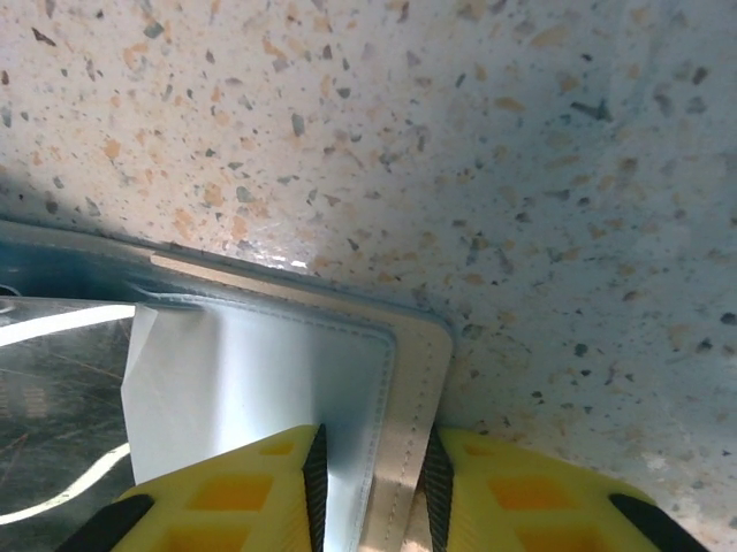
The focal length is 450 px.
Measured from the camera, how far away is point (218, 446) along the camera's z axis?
0.100 metres

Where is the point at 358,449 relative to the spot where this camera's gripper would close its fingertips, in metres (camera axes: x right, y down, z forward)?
(-0.004, 0.001, 0.001)

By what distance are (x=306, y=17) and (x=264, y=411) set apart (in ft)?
0.239

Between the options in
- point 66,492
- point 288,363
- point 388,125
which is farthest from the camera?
point 66,492

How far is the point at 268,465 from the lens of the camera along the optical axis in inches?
2.89

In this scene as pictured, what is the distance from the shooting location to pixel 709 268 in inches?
2.53

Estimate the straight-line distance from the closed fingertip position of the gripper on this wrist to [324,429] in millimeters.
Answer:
12

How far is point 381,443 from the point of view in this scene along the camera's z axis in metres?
0.092

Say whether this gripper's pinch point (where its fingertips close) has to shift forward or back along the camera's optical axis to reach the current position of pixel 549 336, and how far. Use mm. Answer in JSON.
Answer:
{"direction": "back", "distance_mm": 18}

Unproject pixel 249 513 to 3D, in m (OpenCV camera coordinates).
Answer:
(-0.016, 0.031, 0.060)

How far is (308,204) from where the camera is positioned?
75 millimetres

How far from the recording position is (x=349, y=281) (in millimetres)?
79

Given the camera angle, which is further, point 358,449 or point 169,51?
point 358,449

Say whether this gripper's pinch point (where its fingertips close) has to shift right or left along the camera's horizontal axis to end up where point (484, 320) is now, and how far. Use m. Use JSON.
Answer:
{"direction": "right", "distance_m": 0.018}

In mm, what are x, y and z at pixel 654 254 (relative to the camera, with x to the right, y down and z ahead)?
(42, -4, 65)

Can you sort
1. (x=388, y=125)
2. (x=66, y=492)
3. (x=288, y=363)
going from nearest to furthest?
(x=388, y=125)
(x=288, y=363)
(x=66, y=492)

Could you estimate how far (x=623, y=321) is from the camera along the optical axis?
0.071 m

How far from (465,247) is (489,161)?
0.014 meters

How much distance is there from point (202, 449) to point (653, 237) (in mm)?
97

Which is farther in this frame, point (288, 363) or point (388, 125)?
point (288, 363)

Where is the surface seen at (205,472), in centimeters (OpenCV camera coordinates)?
(-2.6, 3.0, 7.1)

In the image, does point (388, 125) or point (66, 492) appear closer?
point (388, 125)

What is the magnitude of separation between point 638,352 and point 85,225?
10.3cm

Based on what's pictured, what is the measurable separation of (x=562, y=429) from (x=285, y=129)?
72 millimetres

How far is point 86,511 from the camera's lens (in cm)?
11.6

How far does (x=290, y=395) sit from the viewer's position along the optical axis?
0.092m
